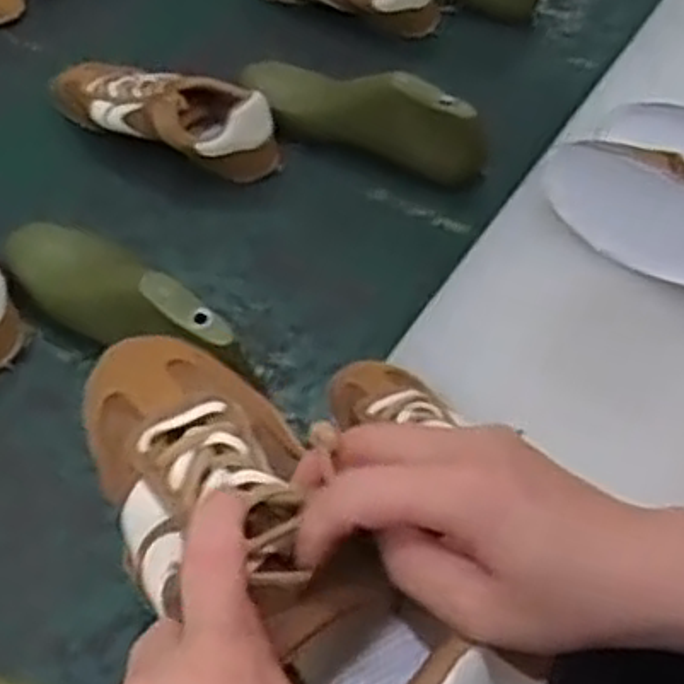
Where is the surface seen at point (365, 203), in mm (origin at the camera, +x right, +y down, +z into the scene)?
(20, -117, 878)

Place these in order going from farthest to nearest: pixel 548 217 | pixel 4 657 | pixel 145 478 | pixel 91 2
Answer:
pixel 91 2
pixel 548 217
pixel 4 657
pixel 145 478

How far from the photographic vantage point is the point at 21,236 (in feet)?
2.617

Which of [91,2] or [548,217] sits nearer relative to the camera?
[548,217]

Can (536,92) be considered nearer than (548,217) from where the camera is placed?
No

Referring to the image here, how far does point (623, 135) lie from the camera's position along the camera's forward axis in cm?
80.0

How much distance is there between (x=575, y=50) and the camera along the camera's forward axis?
1050 millimetres

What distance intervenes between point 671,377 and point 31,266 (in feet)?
1.537

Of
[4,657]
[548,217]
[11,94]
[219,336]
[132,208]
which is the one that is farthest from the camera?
[11,94]

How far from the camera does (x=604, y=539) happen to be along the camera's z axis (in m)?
0.342

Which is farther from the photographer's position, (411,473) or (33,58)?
(33,58)

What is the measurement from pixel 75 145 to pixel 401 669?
2.087 feet

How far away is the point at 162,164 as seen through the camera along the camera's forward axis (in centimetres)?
86.4

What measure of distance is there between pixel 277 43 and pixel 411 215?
0.992 feet

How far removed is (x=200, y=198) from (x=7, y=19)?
1.083ft

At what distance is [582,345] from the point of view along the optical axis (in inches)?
28.49

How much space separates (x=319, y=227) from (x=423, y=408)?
26.9 cm

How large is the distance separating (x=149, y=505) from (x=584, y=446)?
1.322 ft

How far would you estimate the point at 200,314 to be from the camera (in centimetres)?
70.0

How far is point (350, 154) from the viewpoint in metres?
0.906

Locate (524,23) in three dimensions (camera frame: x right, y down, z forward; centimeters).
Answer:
(18.9, -33.0, 106.4)

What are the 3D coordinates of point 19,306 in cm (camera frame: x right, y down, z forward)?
(-24.3, -2.7, 78.1)

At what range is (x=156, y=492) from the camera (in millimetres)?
395
